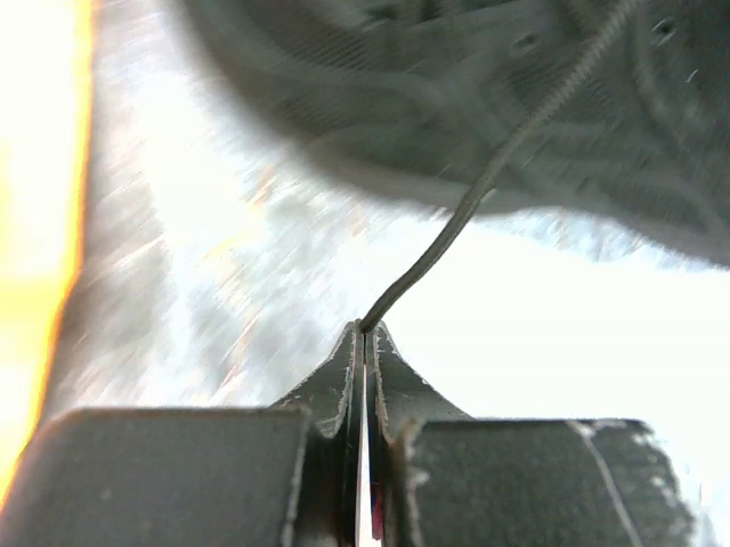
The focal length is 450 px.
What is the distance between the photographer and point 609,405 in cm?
20.8

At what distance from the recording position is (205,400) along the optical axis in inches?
8.63

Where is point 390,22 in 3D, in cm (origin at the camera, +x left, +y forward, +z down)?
(-0.5, 12.4, -7.1)

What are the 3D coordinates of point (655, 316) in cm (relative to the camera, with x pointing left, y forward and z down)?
(-12.9, 20.2, 1.9)

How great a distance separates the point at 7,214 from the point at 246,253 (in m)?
0.089

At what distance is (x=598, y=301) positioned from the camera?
0.203 meters

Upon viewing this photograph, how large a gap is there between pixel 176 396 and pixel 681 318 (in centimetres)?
24.2

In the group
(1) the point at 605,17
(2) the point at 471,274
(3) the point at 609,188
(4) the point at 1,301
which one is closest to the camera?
(1) the point at 605,17

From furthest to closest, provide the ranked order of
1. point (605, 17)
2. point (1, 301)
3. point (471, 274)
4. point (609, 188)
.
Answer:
point (471, 274), point (1, 301), point (609, 188), point (605, 17)

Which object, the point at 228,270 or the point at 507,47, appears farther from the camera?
the point at 228,270

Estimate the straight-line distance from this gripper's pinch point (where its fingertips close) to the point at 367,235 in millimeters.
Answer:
67

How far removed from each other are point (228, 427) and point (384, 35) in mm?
123

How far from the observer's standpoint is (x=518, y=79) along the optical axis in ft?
0.391

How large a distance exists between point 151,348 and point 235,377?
44mm

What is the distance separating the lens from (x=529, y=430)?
0.033 m

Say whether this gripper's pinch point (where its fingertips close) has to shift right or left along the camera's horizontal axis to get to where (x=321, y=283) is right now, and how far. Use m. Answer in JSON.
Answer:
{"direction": "left", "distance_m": 0.022}

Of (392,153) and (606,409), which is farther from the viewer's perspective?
(606,409)

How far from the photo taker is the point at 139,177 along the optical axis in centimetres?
20.9

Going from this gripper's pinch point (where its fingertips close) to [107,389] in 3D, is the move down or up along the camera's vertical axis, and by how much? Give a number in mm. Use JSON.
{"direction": "down", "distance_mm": 38}

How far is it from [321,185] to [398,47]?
0.087 meters

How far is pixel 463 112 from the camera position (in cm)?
13.2

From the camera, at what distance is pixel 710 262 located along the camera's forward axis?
7.75 inches

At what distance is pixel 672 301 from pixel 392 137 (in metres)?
0.151

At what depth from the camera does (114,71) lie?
20.4 centimetres

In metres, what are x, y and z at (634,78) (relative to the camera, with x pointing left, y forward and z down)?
(-0.064, 0.108, -0.048)

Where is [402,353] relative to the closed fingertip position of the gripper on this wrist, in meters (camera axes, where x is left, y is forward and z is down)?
(-0.016, 0.061, 0.019)
